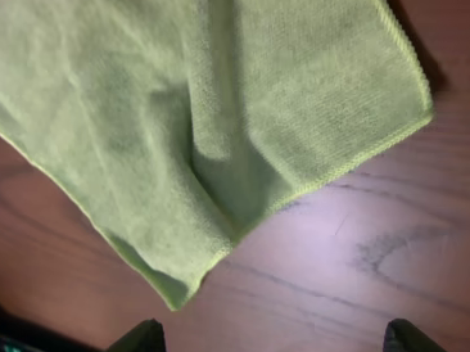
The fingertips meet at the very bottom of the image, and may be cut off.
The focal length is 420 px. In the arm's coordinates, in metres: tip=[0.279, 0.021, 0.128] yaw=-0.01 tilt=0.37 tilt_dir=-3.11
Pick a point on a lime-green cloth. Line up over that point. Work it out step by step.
Lime-green cloth: pixel (194, 89)
Going straight down, the gripper lands at: (369, 156)
Error right in the image ≈ -0.088 m
Error up in the image ≈ 0.030 m
Image right, in the arm's axes = (cos(yaw), sin(yaw)) = (cos(-0.01), sin(-0.01)) = (1.000, -0.010)
Image up, in the arm's axes = (-sin(yaw), cos(yaw)) = (0.010, 1.000)
Move = error right * image right + error up * image up = -0.088 * (1.000, -0.010) + 0.030 * (0.010, 1.000) = (-0.088, 0.031) m
Goal = tip + move = (0.279, 0.021) + (-0.088, 0.031) = (0.191, 0.052) m
Distance to move = sqrt((-0.088)^2 + 0.031^2) = 0.093 m
Already lined up (within 0.02 m)? 0.093 >= 0.02, so no
